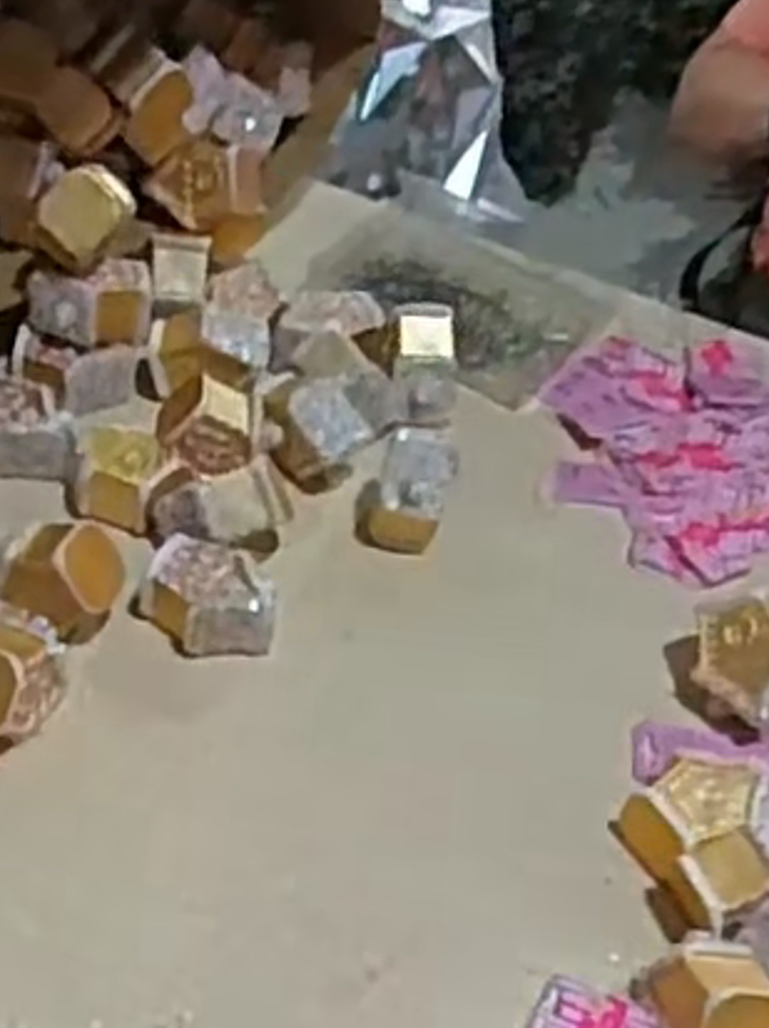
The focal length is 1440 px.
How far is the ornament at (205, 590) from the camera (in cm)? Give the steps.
Opposite edges: (135, 602), (276, 602)
Actual size ≈ 9.1 cm
Apparent size = 276 − 135 = 141 px
Distance = focal length × actual size / apparent size = 1440 × 9.1 / 141 = 92.9 cm
